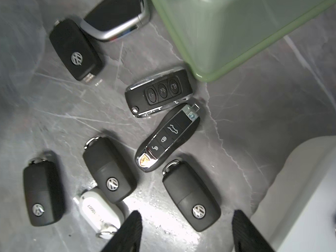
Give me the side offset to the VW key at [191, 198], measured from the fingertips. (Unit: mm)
10 mm right

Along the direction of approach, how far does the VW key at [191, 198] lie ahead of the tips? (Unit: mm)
Approximately 53 mm

